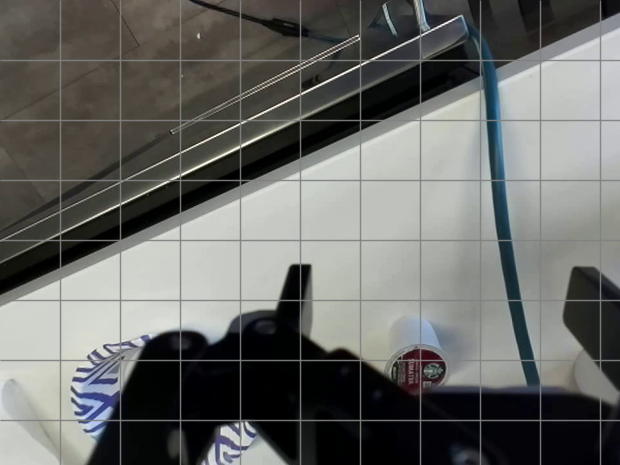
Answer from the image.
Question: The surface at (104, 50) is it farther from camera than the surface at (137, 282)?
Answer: yes

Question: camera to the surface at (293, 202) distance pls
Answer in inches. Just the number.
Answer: 13.6

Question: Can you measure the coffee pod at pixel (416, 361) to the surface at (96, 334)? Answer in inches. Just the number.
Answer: 10.4

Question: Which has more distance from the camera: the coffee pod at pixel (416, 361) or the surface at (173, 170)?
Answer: surface at (173, 170)

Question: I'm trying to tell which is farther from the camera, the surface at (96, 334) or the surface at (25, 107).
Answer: surface at (25, 107)

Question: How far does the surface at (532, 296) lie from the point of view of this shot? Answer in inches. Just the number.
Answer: 14.2

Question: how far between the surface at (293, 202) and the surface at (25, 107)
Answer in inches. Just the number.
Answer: 44.9

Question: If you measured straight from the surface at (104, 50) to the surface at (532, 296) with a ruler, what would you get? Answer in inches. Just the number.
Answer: 44.2

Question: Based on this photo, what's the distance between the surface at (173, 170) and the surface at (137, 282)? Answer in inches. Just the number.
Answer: 3.7

